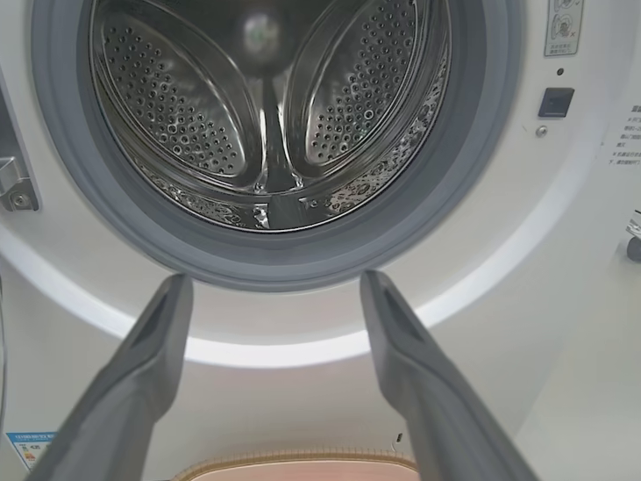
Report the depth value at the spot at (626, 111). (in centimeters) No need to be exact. About 31 cm
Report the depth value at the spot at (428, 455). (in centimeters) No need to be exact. About 7 cm
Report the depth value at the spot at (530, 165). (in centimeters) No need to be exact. About 34 cm
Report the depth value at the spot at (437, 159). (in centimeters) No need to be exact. About 34 cm
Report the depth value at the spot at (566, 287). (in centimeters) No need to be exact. About 40 cm
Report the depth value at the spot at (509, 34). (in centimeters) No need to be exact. About 28 cm
